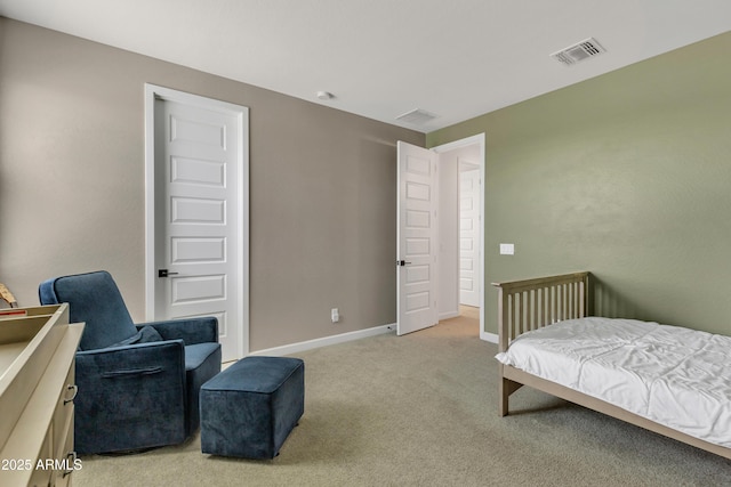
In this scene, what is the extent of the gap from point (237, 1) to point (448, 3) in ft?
4.34

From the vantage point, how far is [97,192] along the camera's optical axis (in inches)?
101

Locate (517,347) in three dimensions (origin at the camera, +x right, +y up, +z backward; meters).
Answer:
(0.99, -0.68, -2.18)

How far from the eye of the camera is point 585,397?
1.88 meters

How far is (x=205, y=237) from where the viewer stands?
10.1ft

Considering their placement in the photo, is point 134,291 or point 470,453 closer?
point 470,453

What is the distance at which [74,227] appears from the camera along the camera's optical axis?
2469 millimetres

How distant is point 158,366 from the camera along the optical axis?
1831 millimetres

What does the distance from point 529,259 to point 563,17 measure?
86.6 inches

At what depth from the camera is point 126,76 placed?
2.66m

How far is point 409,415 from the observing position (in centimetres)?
223

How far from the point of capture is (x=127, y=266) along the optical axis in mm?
2658

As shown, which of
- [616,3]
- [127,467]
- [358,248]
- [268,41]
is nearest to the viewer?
[127,467]

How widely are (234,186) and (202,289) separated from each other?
100 cm

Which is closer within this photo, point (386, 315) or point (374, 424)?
point (374, 424)

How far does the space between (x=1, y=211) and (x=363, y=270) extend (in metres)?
3.08

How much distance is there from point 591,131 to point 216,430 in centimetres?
376

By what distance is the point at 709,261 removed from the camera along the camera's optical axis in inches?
97.2

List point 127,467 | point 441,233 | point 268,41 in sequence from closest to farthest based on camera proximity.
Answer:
point 127,467, point 268,41, point 441,233

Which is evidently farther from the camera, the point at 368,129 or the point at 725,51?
the point at 368,129

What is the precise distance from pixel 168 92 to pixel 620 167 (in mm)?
3933

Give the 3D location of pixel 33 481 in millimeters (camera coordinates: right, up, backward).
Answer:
(-538, -387, -543)

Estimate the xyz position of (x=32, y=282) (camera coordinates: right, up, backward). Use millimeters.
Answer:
(-2319, -270, -2336)
